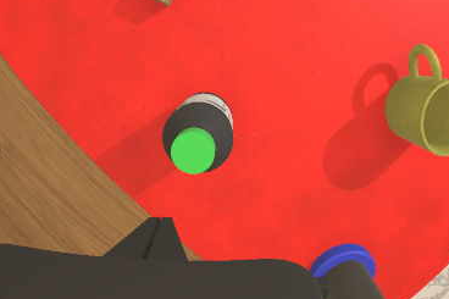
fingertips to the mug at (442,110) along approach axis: 0.18 meters
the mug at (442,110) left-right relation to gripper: Right
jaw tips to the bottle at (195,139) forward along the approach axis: 0.08 meters
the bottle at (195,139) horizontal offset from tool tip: 0.01 meters right
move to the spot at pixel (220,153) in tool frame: 0.03 meters right, then 0.00 meters up, then 0.10 meters forward
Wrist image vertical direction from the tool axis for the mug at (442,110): Up
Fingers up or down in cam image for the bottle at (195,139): Up
